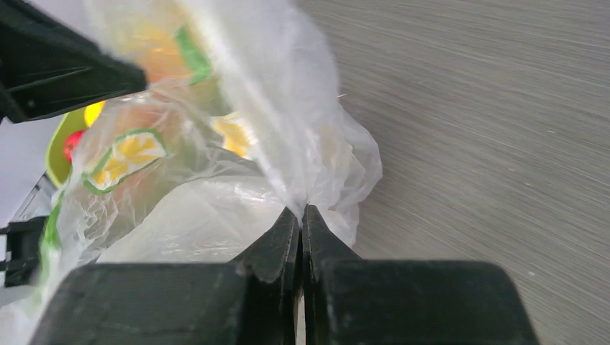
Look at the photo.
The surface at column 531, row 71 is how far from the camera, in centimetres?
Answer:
35.8 centimetres
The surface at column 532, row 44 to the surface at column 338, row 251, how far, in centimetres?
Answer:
42.1 centimetres
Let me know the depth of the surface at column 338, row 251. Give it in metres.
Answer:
0.087 metres
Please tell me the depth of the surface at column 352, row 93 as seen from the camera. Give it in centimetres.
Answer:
44.0 centimetres
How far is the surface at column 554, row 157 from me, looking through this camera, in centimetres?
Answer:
32.5 centimetres
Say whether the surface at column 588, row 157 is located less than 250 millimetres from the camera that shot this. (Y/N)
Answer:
N
